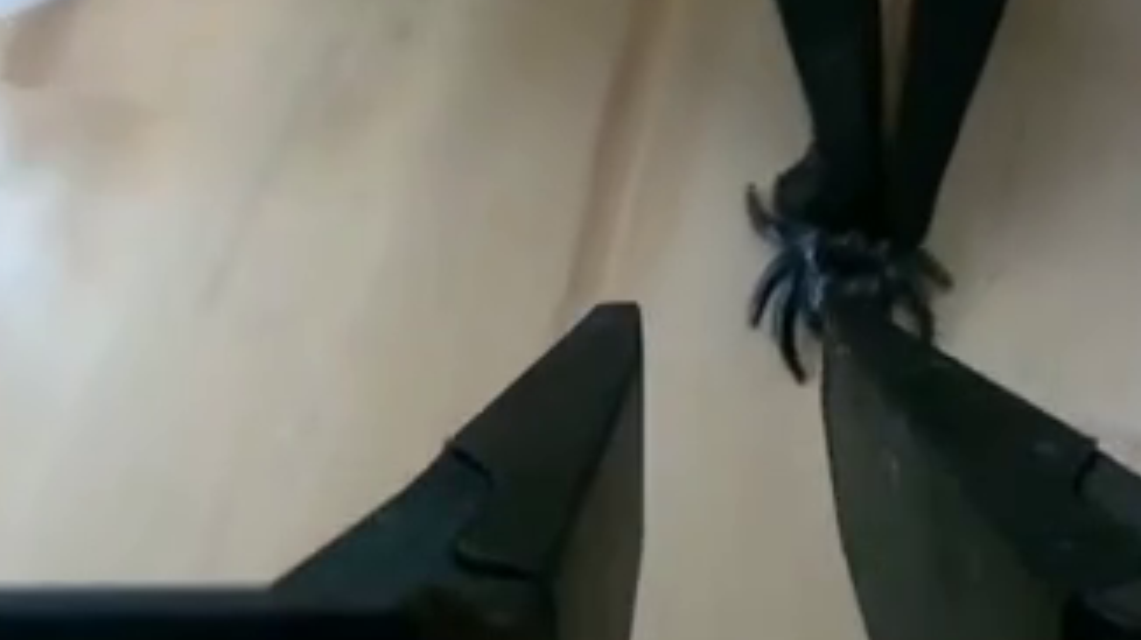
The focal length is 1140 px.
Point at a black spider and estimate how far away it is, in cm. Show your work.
Location: (838, 267)
Edge pixels: (798, 378), (852, 231)
Apparent span = √((852 - 798)² + (378 - 231)²) = 157 px
True span ≈ 2.2 cm
Depth = focal length × true span / apparent span = 1140 × 2.2 / 157 = 16.0 cm
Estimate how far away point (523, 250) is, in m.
0.172
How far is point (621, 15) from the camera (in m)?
0.183
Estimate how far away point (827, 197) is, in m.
0.157
